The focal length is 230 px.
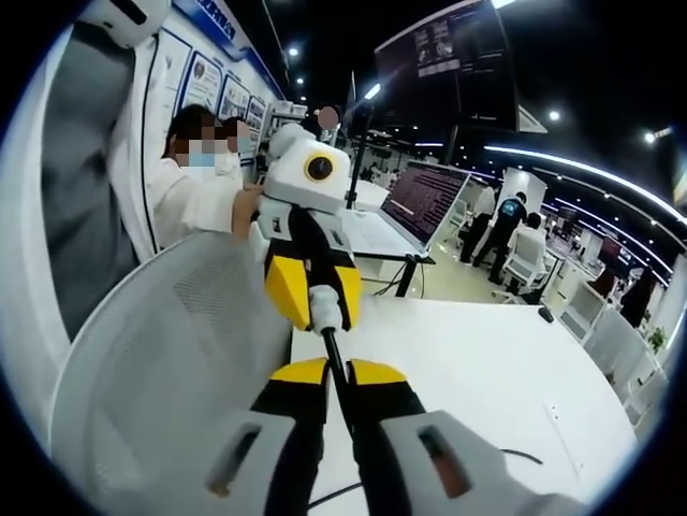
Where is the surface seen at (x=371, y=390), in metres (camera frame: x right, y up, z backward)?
(0.011, -0.052, -0.078)

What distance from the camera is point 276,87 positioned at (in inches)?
120.02

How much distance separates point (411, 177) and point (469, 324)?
50.3 cm

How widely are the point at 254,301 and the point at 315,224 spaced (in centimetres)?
20.1

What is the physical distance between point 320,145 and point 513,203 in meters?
3.743

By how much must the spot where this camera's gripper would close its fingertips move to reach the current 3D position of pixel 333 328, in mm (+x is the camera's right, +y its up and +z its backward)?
(-10, 22, -1)

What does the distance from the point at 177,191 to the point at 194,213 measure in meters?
0.047

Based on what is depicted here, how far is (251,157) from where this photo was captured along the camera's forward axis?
3.475m

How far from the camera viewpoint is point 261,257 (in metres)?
0.158

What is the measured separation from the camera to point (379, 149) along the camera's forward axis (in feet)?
14.823

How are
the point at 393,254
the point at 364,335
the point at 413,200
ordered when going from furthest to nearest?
the point at 413,200 → the point at 393,254 → the point at 364,335

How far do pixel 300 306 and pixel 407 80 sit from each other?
751 millimetres

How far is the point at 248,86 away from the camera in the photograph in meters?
2.116

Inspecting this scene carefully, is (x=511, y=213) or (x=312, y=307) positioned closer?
(x=312, y=307)

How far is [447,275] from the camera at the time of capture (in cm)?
281.1

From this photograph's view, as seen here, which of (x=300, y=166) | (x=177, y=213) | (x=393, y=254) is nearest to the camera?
(x=300, y=166)

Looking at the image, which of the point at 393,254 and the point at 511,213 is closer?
the point at 393,254

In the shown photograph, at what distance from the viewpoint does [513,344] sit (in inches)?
19.86

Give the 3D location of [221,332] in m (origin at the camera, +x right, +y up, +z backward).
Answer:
(-0.156, -0.094, -0.249)

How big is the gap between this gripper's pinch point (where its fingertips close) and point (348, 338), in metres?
0.337

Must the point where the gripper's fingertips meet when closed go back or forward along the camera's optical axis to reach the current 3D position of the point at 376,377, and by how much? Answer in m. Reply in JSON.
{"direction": "back", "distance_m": 0.037}

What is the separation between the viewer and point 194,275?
220 millimetres

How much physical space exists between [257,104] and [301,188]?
358.3cm

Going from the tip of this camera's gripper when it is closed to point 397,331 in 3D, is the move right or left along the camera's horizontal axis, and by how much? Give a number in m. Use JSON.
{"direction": "right", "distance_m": 0.122}

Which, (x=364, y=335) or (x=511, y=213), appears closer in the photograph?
(x=364, y=335)

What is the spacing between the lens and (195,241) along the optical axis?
0.747 ft

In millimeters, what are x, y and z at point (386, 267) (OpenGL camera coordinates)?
(414, -74, -2116)
